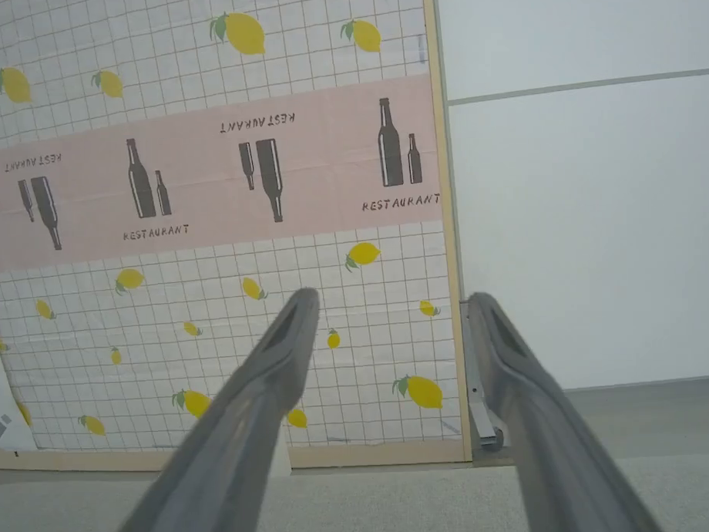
From the look of it, point (177, 263) is 37.3 inches from the camera.
Depth-wise, of point (314, 152) and point (590, 364), the nearer is point (314, 152).
Measured from the camera, point (677, 240) is 35.4 inches away.
The distance between the camera and point (559, 155) comes out to 36.1 inches.
